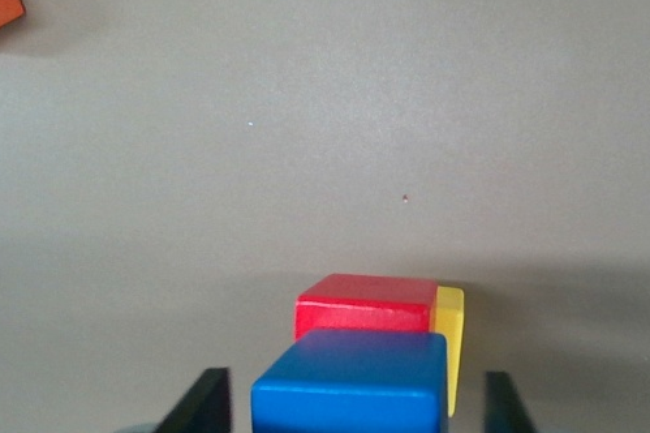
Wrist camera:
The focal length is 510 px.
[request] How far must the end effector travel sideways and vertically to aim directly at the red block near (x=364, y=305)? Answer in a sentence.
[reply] 0.0 cm to the right and 2.5 cm up should do it.
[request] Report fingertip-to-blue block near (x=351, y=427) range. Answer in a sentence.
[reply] The fingertips are 3.9 cm from the blue block near (x=351, y=427).
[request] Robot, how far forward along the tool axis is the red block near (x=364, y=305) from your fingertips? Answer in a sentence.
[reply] The red block near (x=364, y=305) is 1.2 cm ahead.
